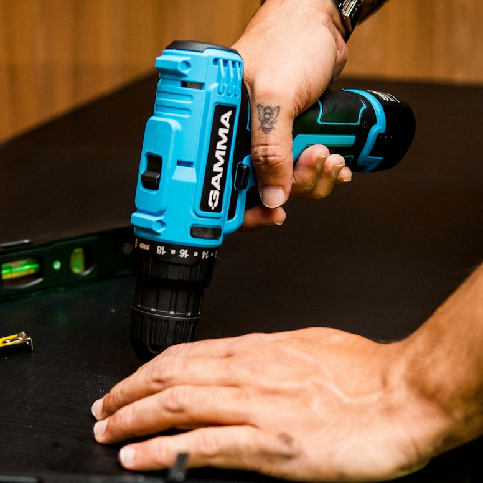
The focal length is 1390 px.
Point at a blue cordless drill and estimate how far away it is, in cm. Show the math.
Position in the image: (223, 175)
Edge pixels: (131, 335), (337, 91)
Size in the image = sqrt((337 - 131)^2 + (335 - 91)^2) = 319 px
Real size ≈ 17.7 cm
Depth = focal length * real size / size in the image = 1390 * 17.7 / 319 = 77.1 cm
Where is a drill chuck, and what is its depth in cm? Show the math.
Position in the image: (168, 294)
Edge pixels: (147, 360), (182, 245)
Size in the image = sqrt((182 - 147)^2 + (360 - 245)^2) = 120 px
Real size ≈ 6.6 cm
Depth = focal length * real size / size in the image = 1390 * 6.6 / 120 = 76.5 cm
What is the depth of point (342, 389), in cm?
67.7
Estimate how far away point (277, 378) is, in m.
0.678
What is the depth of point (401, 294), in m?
0.866
